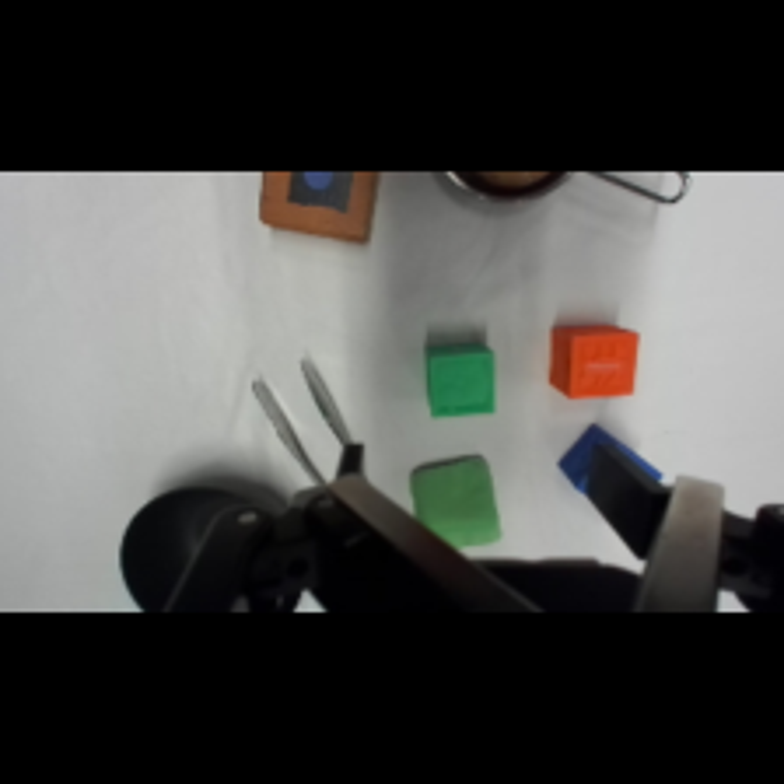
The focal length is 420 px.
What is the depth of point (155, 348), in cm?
41.8
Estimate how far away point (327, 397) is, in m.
0.428
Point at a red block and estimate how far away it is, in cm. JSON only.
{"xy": [593, 362], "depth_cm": 36.3}
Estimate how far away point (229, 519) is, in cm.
10.1
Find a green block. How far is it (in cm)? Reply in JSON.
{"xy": [460, 376], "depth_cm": 37.1}
